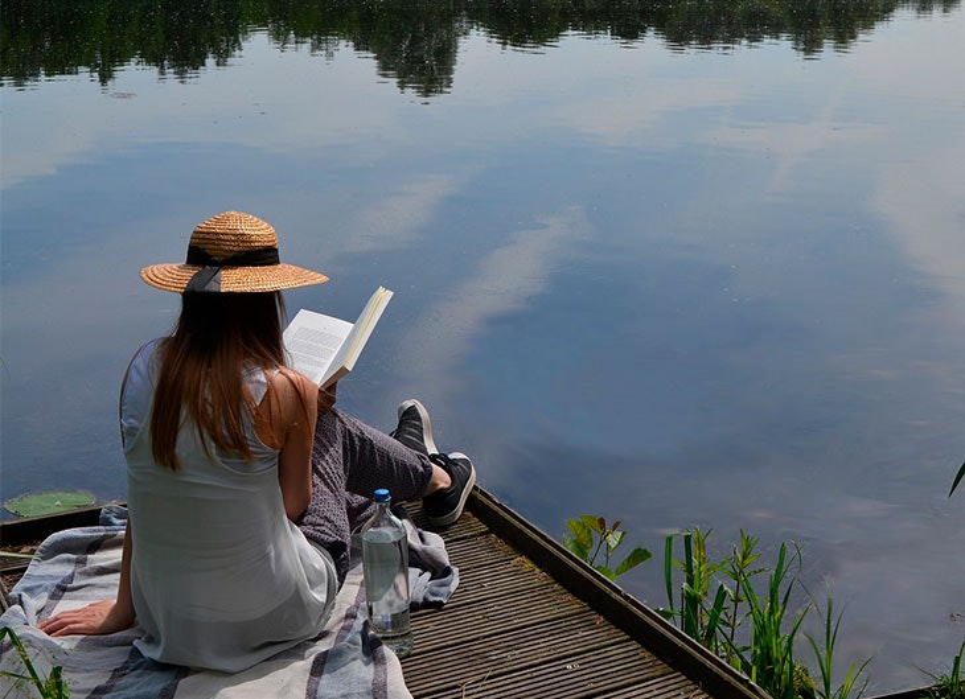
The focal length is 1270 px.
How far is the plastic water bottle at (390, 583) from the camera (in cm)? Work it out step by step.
Edge pixels: (382, 488), (390, 649)
Real size ≈ 31.7 cm
Size in pixels = √((390 - 382)² + (649 - 488)²) = 161 px
Distance from the camera = focal length · real size / size in pixels = 1270 · 31.7 / 161 = 250.1 cm
